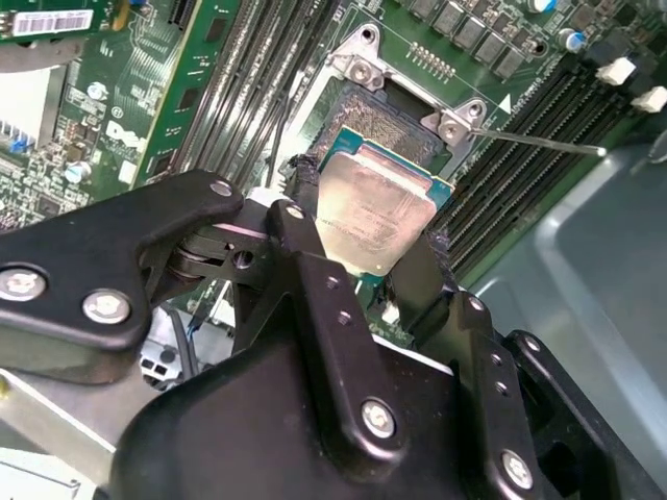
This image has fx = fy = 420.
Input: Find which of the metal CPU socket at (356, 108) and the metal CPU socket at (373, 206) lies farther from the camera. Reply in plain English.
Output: The metal CPU socket at (356, 108) is deeper.
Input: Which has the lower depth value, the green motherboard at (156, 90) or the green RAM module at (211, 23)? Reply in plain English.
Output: The green RAM module, by the look of it.
